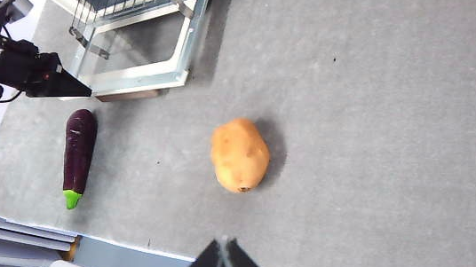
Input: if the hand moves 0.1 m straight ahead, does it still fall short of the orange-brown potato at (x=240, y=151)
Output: Yes
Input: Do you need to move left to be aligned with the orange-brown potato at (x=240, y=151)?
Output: No
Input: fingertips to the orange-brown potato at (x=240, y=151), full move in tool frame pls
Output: 0.016 m right, then 0.064 m down, then 0.296 m forward
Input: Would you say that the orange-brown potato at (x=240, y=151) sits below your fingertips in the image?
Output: No
